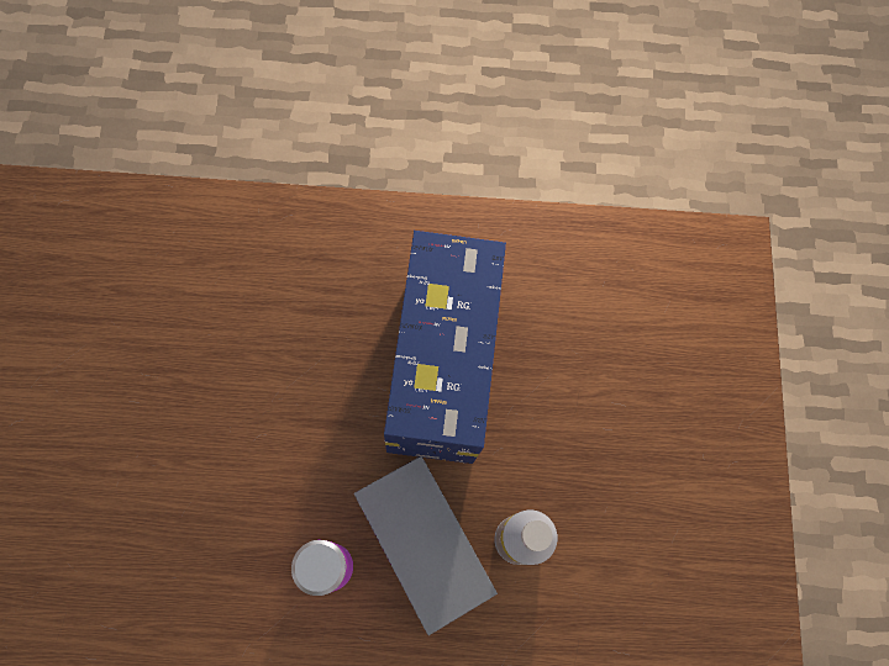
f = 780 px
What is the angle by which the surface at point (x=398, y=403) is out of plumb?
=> 90°.
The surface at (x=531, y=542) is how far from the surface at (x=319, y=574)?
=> 8.3 in.
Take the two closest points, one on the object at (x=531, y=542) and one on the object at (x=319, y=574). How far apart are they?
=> 6.5 in.
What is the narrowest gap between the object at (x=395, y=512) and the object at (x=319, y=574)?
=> 1.4 in.
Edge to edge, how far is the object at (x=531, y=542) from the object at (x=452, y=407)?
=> 2.9 in.
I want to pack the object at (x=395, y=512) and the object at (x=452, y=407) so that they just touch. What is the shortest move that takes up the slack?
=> 0.2 in.
